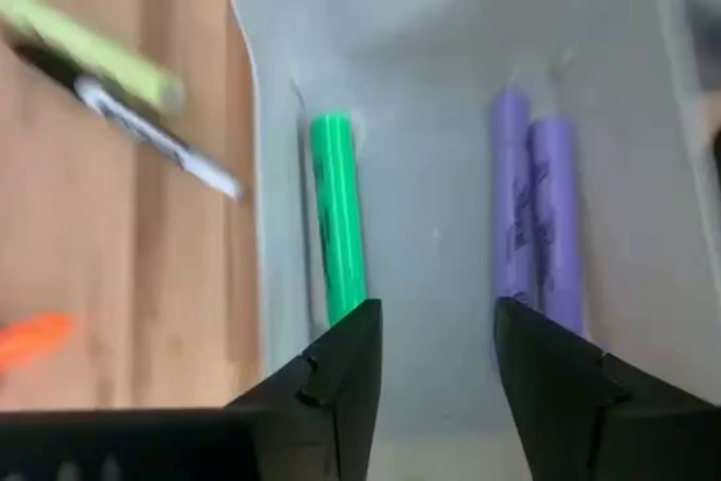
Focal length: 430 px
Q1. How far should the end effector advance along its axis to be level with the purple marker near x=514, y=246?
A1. 7.4 cm

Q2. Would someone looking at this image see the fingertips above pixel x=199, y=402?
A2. yes

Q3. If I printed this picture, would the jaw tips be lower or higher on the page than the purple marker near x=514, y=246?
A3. lower

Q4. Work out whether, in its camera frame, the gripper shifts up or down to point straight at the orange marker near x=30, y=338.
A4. down

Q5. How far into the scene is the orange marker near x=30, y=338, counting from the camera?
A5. 18.8 cm

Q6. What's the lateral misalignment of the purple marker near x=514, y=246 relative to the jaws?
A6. 3.7 cm to the right

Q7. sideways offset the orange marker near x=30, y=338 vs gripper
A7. 17.3 cm to the left

